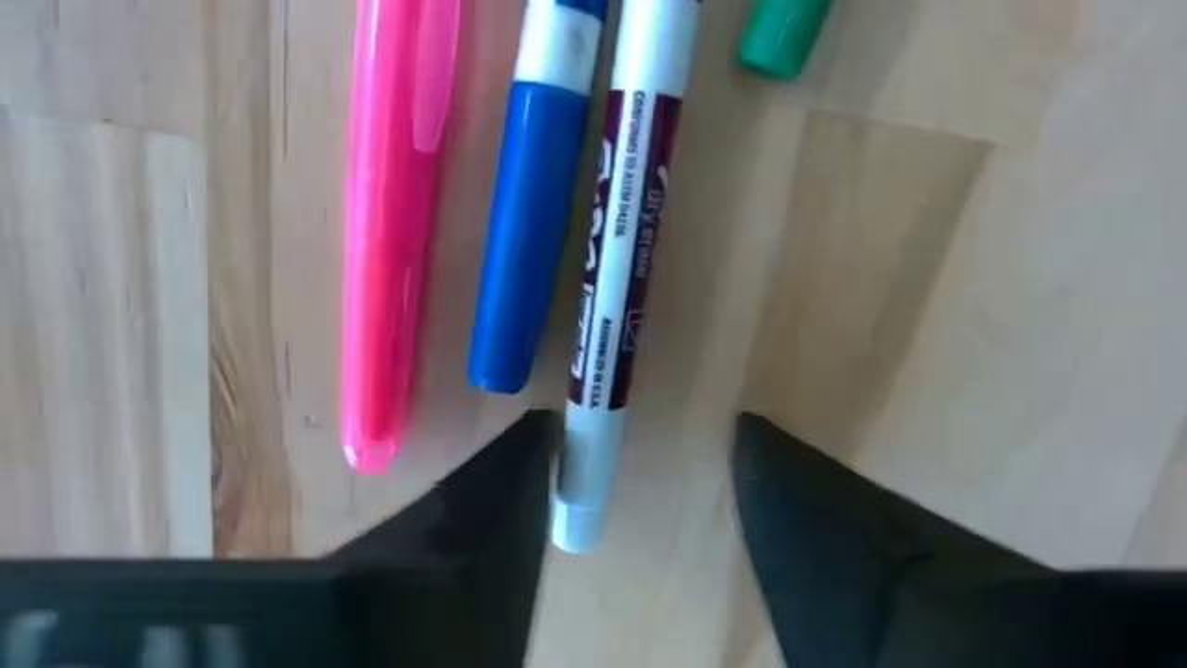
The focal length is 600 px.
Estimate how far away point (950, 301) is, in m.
0.10
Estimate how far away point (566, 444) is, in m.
0.09
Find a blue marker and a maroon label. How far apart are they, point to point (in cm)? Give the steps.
Blue marker: at (523, 221), depth ≈ 8.3 cm
Maroon label: at (622, 242), depth ≈ 8.3 cm
Offset in the image plane ≈ 1.4 cm
Depth offset = 8.3 - 8.3 = 0.0 cm
Straight-line distance = √(offset in the image plane² + depth offset²) = √(1.4² + 0.0²) = 1.4 cm
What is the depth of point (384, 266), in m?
0.08
